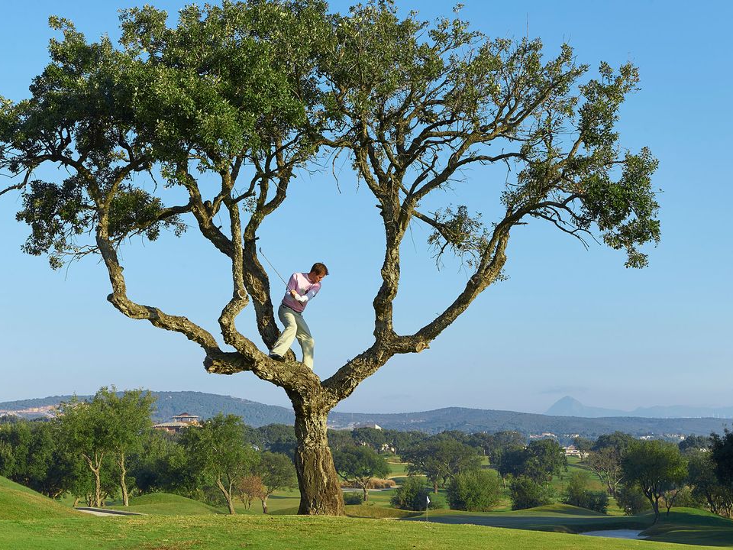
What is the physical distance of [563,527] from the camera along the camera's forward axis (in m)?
60.6

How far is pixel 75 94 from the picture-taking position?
59.4 ft

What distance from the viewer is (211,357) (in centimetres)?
1840

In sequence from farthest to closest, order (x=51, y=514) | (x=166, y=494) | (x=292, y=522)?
1. (x=166, y=494)
2. (x=51, y=514)
3. (x=292, y=522)

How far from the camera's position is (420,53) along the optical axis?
776 inches

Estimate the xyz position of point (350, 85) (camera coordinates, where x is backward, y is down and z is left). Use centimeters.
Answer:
(-1937, -491, 42)

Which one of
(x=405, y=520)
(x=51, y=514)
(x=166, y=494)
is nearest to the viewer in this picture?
(x=405, y=520)

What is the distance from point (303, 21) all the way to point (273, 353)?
8.30 metres

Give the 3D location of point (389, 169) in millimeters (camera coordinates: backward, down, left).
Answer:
(-20413, -2885, -617)

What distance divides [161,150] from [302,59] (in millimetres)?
4315

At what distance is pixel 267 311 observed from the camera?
785 inches

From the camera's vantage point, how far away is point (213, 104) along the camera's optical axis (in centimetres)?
1636

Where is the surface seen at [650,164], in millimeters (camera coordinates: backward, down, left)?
(-19353, -2877, -7415)

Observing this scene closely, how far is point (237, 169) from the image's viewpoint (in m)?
19.3

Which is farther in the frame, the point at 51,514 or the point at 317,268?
the point at 51,514

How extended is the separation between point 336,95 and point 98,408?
53.7 meters

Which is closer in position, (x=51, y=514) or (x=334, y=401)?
(x=334, y=401)

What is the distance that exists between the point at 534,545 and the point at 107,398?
57.2 metres

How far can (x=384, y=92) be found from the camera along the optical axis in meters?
19.3

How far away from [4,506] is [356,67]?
84.9 feet

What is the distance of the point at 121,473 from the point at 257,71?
228 ft

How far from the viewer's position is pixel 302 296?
18493 millimetres
